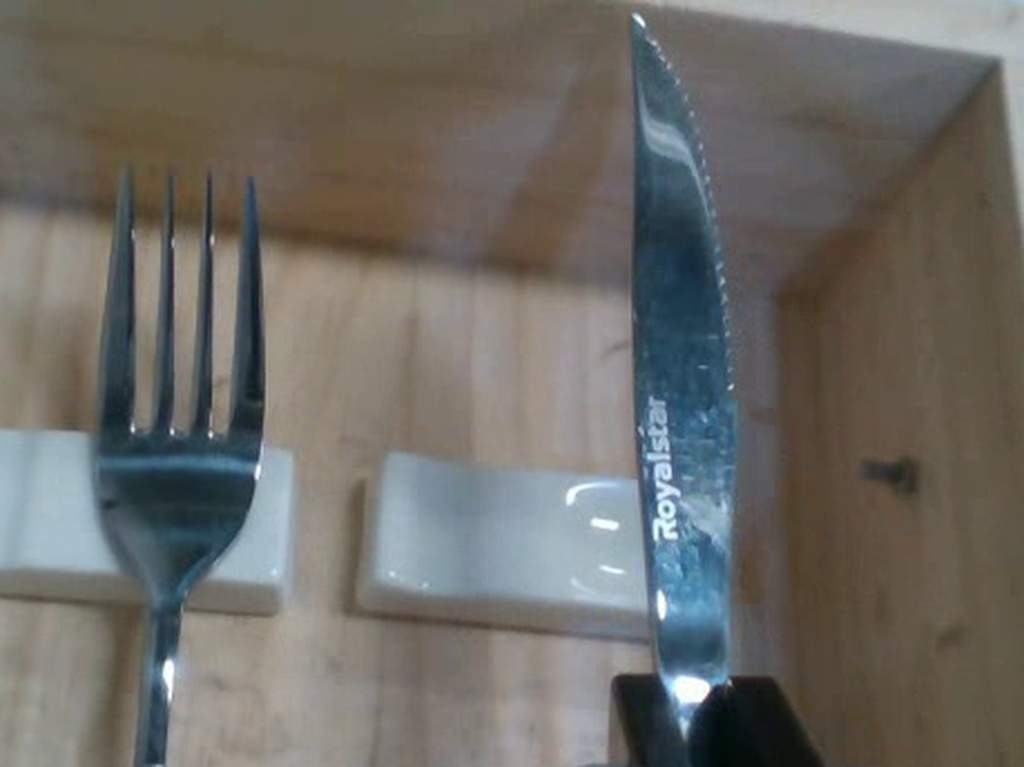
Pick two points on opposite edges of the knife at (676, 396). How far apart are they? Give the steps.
Real size: about 1.4 cm
Opposite edges: (634, 397), (732, 395)
Apparent size = sqrt((732 - 634)^2 + (397 - 395)^2) = 98 px
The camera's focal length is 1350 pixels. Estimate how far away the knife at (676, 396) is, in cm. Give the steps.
Distance = focal length * real size / apparent size = 1350 * 1.4 / 98 = 19.3 cm
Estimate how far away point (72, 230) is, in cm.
31.0
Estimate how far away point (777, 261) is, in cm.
31.2
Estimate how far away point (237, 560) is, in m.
0.266
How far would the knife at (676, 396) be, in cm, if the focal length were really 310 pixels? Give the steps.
Distance = focal length * real size / apparent size = 310 * 1.4 / 98 = 4.4 cm
